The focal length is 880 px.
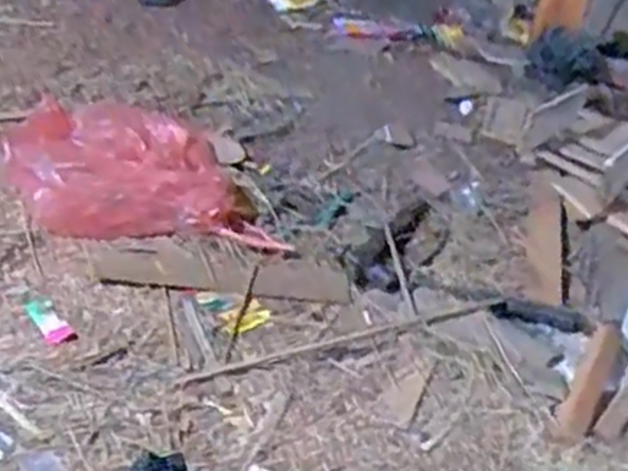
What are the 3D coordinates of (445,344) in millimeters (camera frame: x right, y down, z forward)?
(186, 155, 1243)

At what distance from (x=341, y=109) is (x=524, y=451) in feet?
2.594

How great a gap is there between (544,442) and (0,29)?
3.739 feet

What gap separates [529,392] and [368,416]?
0.728ft

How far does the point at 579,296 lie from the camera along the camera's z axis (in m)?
1.346

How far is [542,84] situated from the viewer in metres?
1.849

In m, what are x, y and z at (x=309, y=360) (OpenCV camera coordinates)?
(-0.006, 0.169, 1.190)

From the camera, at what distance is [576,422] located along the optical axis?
1137 mm

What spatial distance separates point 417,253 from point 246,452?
455mm

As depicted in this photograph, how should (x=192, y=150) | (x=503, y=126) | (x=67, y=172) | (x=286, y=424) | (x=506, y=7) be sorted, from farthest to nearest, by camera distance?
(x=506, y=7) > (x=503, y=126) > (x=192, y=150) > (x=67, y=172) > (x=286, y=424)

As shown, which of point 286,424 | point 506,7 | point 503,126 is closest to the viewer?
point 286,424

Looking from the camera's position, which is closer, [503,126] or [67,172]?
[67,172]

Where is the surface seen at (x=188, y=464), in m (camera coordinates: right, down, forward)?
(-0.149, 0.272, 1.047)

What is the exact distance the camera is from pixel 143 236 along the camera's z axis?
4.199 ft

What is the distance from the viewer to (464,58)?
183.2cm

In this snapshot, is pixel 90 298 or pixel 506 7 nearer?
pixel 90 298

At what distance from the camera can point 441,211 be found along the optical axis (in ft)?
4.839

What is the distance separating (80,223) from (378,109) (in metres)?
0.664

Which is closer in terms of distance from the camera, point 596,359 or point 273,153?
point 596,359

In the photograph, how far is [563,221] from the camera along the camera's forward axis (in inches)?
57.61

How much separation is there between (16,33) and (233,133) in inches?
16.52

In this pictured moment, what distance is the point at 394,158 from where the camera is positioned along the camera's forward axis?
155.0cm

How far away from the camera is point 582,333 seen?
1.262 m
